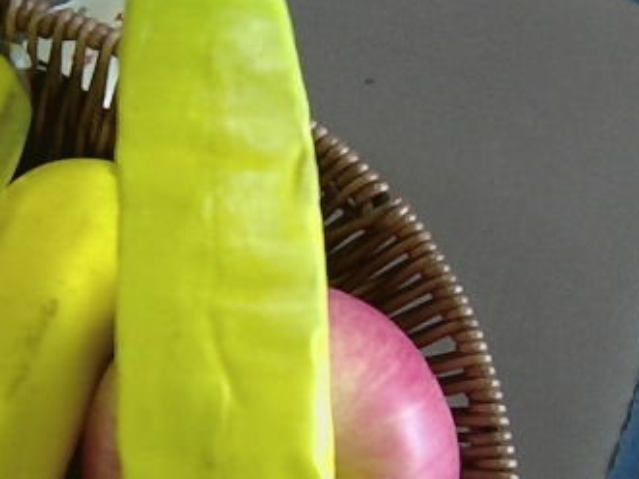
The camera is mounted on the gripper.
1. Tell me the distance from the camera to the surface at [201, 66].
Approximately 142 millimetres.
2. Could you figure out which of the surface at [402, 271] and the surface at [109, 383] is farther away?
The surface at [402, 271].
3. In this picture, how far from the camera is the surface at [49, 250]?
Approximately 175 millimetres.
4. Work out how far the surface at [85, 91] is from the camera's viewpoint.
The surface at [85, 91] sits about 230 millimetres away.
